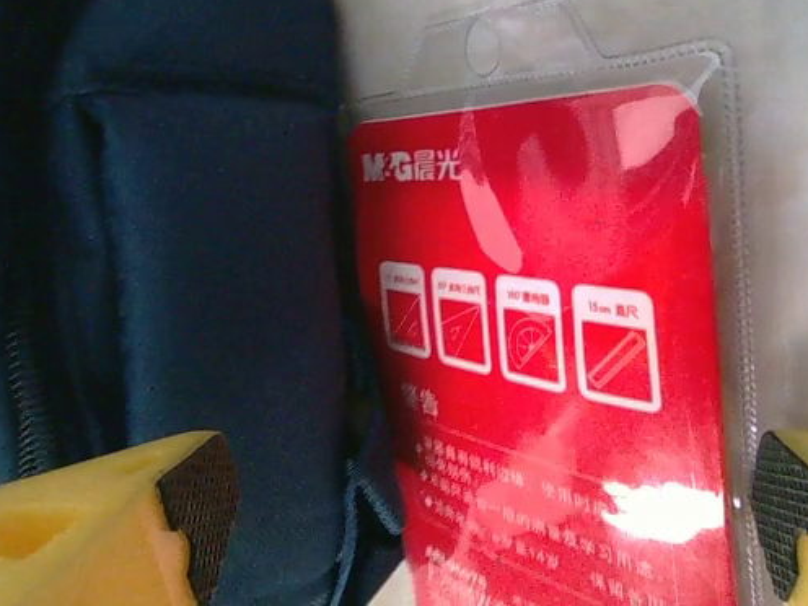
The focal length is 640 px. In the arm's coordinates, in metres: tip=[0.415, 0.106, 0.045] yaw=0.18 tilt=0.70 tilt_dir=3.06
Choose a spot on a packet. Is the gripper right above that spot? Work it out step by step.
Packet: pixel (556, 362)
Spot straight below the gripper: (563, 408)
Offset right in the picture ~ -0.002 m
Offset up in the picture ~ 0.007 m
Picture right, in the arm's axes = (cos(yaw), sin(yaw)) = (cos(0.18), sin(0.18)) = (0.984, 0.179)
Picture up, in the arm's axes = (-sin(yaw), cos(yaw)) = (-0.179, 0.984)
Move = offset right * picture right + offset up * picture up = -0.002 * (0.984, 0.179) + 0.007 * (-0.179, 0.984) = (-0.003, 0.007) m
Goal = tip + move = (0.415, 0.106) + (-0.003, 0.007) = (0.412, 0.113) m
Length of the move = sqrt((-0.003)**2 + 0.007**2) = 0.008 m
Lined up (within 0.02 m)? 0.008 < 0.02, so yes
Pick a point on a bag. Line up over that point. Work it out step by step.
Bag: pixel (165, 232)
Spot straight below the gripper: (563, 408)
Offset right in the picture ~ -0.050 m
Offset up in the picture ~ 0.031 m
Picture right, in the arm's axes = (cos(yaw), sin(yaw)) = (cos(0.18), sin(0.18)) = (0.984, 0.179)
Picture up, in the arm's axes = (-sin(yaw), cos(yaw)) = (-0.179, 0.984)
Move = offset right * picture right + offset up * picture up = -0.050 * (0.984, 0.179) + 0.031 * (-0.179, 0.984) = (-0.055, 0.022) m
Goal = tip + move = (0.415, 0.106) + (-0.055, 0.022) = (0.360, 0.128) m
Length of the move = sqrt((-0.055)**2 + 0.022**2) = 0.059 m
Lined up before the move (within 0.02 m)? 0.059 >= 0.02, so no
